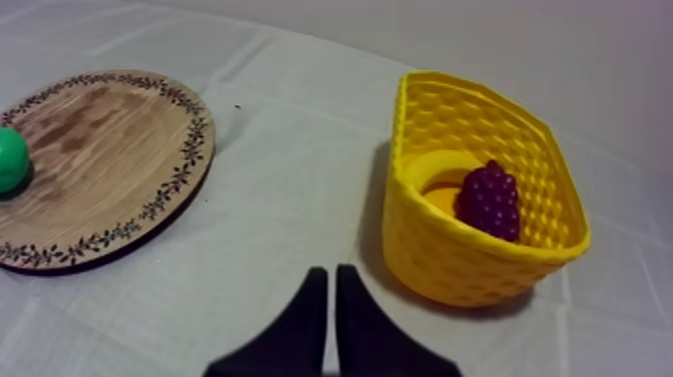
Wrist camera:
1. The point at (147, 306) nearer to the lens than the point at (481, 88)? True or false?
True.
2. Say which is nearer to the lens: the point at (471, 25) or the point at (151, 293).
The point at (151, 293).
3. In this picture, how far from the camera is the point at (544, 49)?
22.0 inches.
